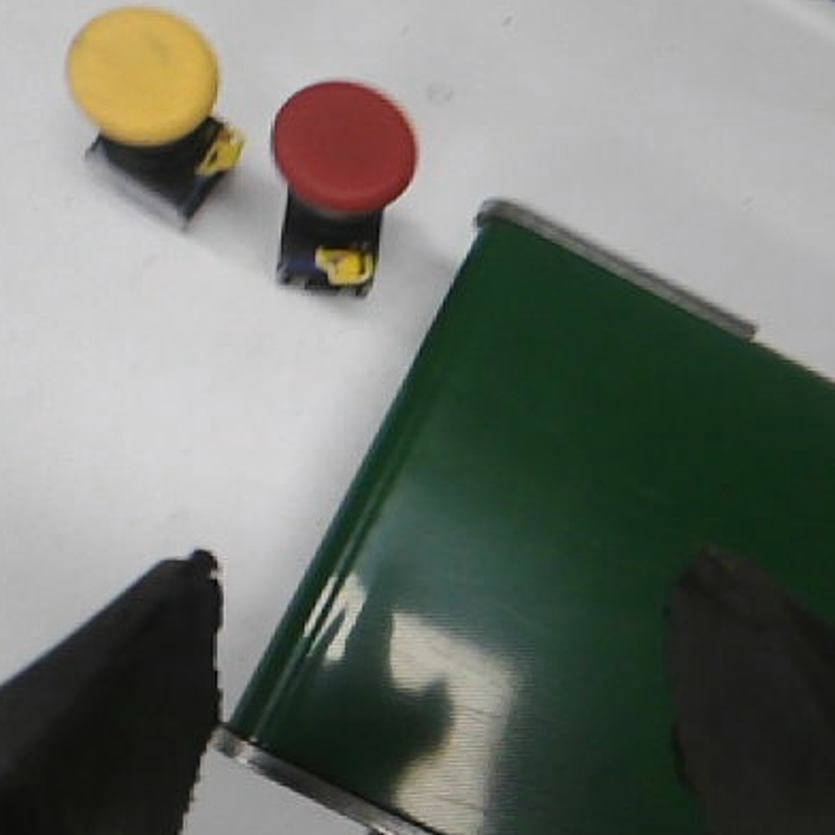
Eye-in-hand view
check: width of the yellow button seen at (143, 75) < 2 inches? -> yes
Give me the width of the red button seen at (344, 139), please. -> 1.5 inches
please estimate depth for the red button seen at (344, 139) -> 10.7 inches
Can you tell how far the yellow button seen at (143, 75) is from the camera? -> 10.7 inches
